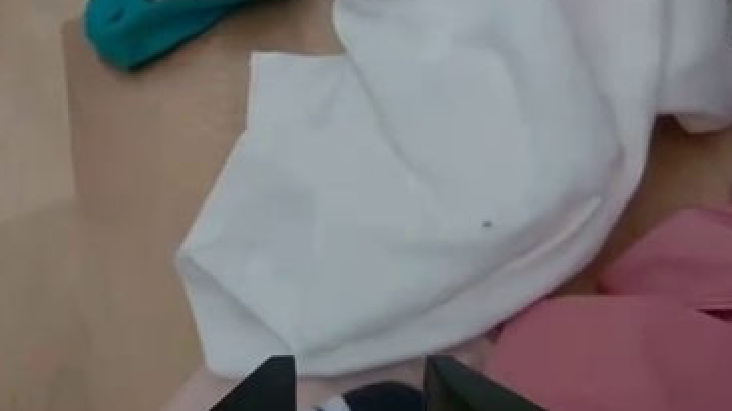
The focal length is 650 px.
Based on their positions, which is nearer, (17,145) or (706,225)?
(706,225)

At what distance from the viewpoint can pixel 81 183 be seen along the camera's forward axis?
0.996 feet

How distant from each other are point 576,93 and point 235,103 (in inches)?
6.42

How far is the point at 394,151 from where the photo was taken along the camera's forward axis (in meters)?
0.253

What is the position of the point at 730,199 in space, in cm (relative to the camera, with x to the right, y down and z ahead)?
(14.0, -0.1, 26.7)

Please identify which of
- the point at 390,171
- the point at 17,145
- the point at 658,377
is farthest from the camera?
the point at 17,145

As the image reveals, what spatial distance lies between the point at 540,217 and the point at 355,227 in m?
0.063

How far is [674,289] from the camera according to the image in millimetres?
218

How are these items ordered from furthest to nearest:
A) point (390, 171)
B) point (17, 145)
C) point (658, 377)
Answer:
1. point (17, 145)
2. point (390, 171)
3. point (658, 377)

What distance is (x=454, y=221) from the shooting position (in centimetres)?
22.8

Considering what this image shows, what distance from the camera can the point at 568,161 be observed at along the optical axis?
22.8 cm

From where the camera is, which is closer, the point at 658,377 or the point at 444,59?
the point at 658,377

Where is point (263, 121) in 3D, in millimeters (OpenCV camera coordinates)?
(-47, -37, 294)

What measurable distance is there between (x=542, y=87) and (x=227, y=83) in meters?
0.163

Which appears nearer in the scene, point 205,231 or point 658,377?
point 658,377

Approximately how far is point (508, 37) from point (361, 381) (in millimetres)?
140

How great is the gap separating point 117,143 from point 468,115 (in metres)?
0.175

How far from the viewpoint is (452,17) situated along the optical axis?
0.276m

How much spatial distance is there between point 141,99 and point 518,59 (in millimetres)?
191

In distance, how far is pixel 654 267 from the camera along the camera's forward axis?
22.7 centimetres

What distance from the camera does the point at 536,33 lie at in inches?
10.07

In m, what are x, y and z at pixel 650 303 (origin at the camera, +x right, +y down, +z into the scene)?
(0.088, 0.031, 0.210)

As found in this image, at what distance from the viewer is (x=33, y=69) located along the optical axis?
0.358 meters
